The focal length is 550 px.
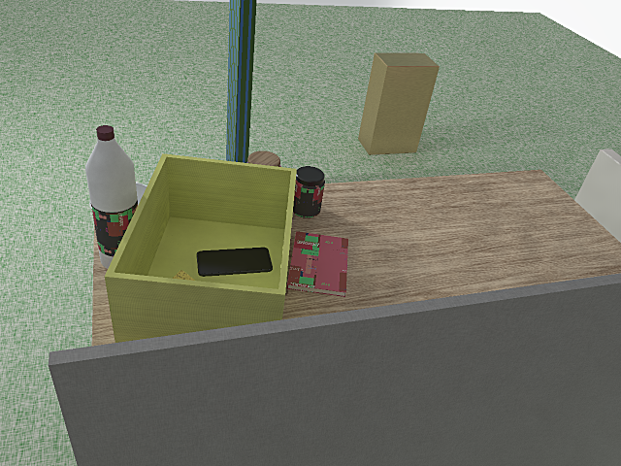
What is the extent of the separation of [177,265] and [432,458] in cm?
66.4

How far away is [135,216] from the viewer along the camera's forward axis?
3.393ft

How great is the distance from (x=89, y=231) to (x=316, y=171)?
1512mm

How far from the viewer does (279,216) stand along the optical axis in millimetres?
1302

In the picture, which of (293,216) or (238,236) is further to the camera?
(293,216)

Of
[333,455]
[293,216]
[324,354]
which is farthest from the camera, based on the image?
[293,216]

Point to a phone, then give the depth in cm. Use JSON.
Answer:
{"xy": [233, 261], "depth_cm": 120.2}

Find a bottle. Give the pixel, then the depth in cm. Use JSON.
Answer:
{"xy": [111, 192], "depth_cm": 103.0}

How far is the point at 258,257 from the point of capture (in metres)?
1.221

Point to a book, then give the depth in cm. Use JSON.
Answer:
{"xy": [318, 264], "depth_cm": 122.3}

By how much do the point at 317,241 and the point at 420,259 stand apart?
249mm

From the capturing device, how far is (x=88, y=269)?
2275 mm

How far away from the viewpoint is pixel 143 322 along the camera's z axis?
3.183 feet

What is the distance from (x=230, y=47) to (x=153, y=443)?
193.4cm

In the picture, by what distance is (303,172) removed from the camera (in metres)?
1.333

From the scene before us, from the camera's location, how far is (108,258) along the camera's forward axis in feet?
3.722

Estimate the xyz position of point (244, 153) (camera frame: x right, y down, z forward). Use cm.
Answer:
(-30.6, -36.4, 251.9)

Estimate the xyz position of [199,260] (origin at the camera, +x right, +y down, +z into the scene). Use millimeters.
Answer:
(-242, 60, 1191)

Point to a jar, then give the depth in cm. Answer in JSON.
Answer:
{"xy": [309, 191], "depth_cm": 131.8}

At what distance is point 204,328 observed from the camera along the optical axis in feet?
3.200
